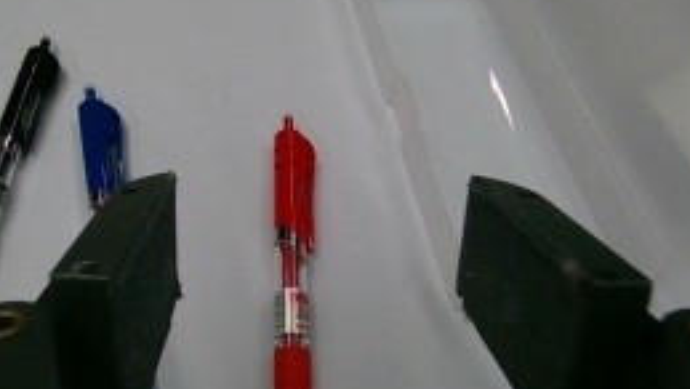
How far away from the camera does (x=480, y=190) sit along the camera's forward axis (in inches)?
3.90

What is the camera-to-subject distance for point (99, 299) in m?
0.067

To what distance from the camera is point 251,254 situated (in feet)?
0.676

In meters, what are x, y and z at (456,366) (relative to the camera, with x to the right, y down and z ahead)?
(0.036, 0.056, 0.200)

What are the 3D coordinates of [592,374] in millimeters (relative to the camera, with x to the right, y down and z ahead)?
(30, 22, 78)

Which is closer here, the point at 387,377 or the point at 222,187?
the point at 387,377

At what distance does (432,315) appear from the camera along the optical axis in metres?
0.208

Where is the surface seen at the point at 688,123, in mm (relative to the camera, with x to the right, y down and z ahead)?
(120, -25, 223)

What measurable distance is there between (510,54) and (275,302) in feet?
0.562

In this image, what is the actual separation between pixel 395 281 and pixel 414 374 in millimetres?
33

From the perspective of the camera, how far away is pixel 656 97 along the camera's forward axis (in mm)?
235

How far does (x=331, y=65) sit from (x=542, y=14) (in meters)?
0.105

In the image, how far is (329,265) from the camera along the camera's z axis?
0.210 metres

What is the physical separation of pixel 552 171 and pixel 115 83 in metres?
0.186

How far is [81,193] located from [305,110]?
0.097m

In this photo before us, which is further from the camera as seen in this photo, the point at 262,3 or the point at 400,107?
the point at 262,3

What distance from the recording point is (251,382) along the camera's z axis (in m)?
0.183

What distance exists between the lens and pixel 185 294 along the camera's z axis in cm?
19.4

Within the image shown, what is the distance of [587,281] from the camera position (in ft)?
0.246

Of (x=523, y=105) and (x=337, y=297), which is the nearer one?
(x=337, y=297)

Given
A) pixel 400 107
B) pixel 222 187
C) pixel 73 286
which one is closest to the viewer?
pixel 73 286

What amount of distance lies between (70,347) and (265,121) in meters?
0.178

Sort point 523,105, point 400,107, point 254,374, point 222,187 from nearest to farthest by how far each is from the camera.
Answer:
1. point 254,374
2. point 222,187
3. point 400,107
4. point 523,105
